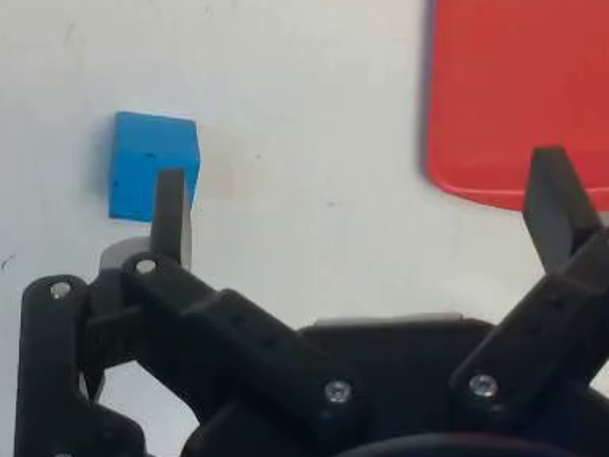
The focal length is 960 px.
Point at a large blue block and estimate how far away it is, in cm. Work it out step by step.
Position in the image: (149, 143)
Opposite edges: (149, 220), (161, 116)
Size in the image = √((161 - 149)² + (220 - 116)²) = 105 px
Physical size ≈ 6.5 cm
Depth = focal length × physical size / size in the image = 960 × 6.5 / 105 = 59.4 cm
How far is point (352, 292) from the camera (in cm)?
70.3
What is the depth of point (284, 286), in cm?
69.5
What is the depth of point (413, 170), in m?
0.64
